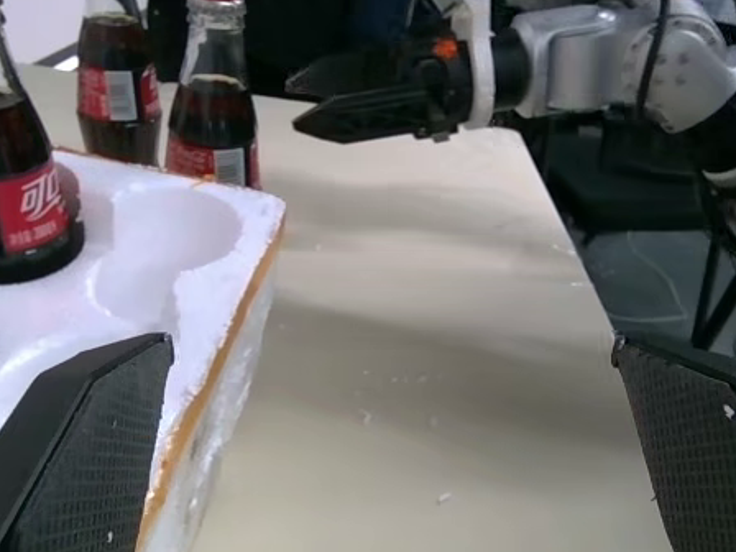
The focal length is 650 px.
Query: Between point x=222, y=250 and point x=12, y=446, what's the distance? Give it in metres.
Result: 0.227 m or so.
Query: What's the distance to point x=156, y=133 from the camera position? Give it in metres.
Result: It's about 0.448 m away.
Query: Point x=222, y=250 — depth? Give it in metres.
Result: That's 0.286 m.
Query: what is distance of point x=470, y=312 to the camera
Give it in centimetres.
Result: It's 43.0 cm away.
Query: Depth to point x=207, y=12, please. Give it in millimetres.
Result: Somewhere near 320 mm.
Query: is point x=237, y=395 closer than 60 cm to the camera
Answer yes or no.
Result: yes
